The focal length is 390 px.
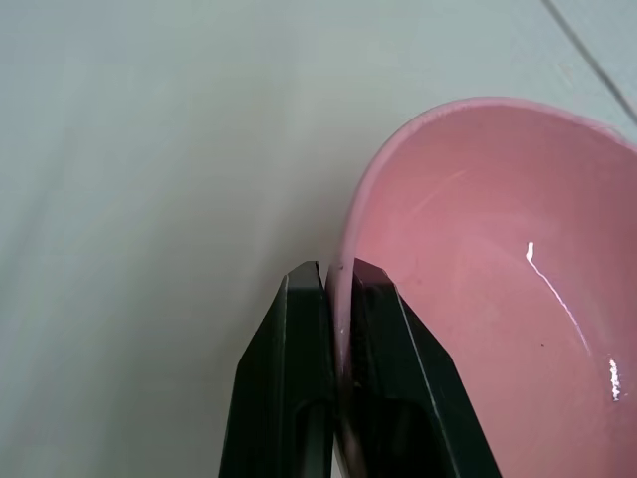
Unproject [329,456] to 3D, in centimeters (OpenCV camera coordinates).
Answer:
(0.2, 3.2, 5.8)

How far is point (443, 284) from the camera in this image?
0.424 feet

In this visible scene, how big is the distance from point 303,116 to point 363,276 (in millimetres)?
127

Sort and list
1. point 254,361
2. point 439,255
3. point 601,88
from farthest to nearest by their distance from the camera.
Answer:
point 601,88, point 439,255, point 254,361

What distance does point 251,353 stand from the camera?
0.07 metres

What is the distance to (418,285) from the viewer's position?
126 mm

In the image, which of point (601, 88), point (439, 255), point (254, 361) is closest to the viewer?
point (254, 361)

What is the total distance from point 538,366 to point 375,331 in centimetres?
10.4

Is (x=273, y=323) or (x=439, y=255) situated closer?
(x=273, y=323)

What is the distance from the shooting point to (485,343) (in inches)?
5.21

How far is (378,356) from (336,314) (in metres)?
0.01

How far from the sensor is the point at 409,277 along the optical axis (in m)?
0.12

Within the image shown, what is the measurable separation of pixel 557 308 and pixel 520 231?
3.3cm

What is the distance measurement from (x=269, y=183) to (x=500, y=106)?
3.83 inches

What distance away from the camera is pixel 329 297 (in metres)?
0.07

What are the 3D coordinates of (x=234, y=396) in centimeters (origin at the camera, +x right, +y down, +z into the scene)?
(-1.2, 2.4, 6.0)

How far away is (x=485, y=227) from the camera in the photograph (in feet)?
0.44

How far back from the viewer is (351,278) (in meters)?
0.07

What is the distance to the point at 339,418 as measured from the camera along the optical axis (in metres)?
0.07

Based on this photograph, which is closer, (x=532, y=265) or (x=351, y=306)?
(x=351, y=306)

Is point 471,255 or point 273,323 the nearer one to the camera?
point 273,323

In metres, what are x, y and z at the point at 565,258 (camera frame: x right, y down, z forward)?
(0.091, 0.007, 0.140)

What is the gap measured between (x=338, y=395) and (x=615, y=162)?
0.12 meters
